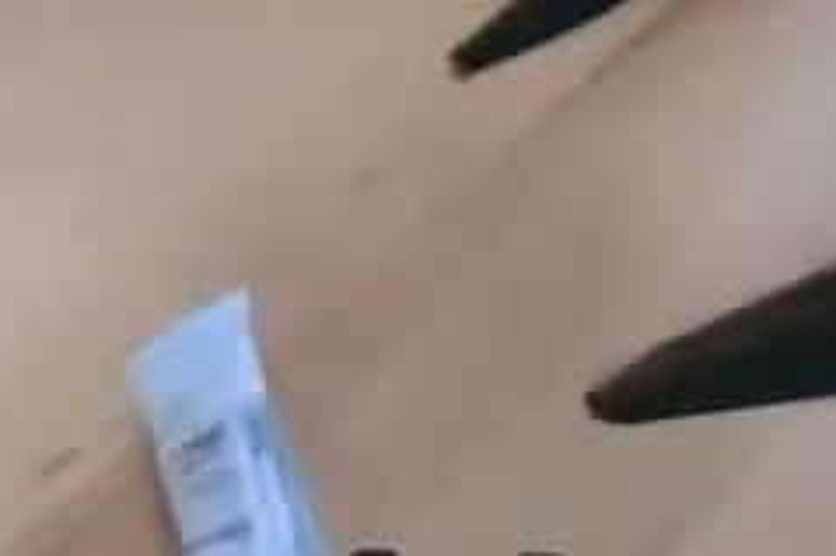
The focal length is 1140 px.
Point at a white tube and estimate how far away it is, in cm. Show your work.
Position in the image: (218, 498)
Opposite edges: (164, 503), (296, 466)
Size in the image = sqrt((296 - 164)**2 + (503 - 466)**2) = 137 px
Real size ~ 2.6 cm
Distance = focal length * real size / size in the image = 1140 * 2.6 / 137 = 21.6 cm
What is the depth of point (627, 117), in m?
0.279
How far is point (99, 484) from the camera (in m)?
0.205
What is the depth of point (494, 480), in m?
0.235
